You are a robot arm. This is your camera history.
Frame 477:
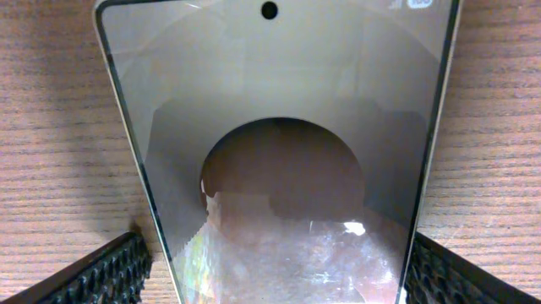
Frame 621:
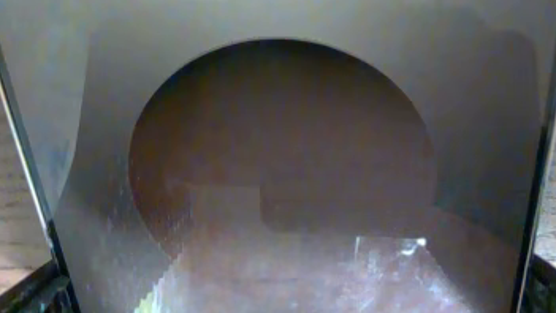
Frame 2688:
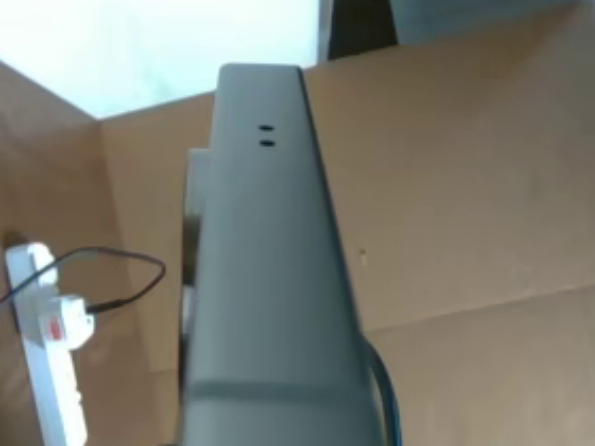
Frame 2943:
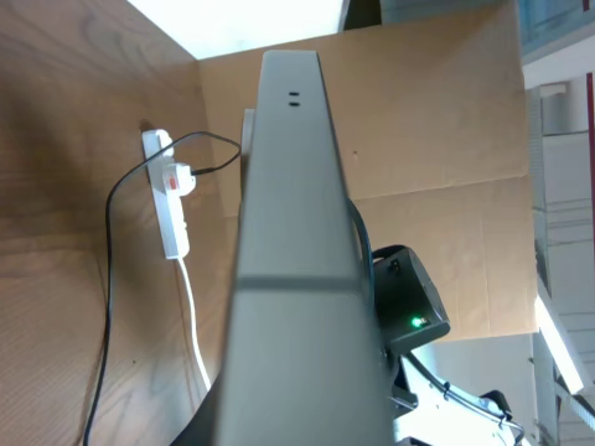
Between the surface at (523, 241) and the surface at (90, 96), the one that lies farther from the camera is the surface at (523, 241).
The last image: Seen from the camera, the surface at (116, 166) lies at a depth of 525 mm.
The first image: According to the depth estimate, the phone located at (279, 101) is 68 mm from the camera.
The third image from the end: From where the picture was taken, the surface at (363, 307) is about 87 mm away.
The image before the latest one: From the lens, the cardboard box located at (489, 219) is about 1058 mm away.
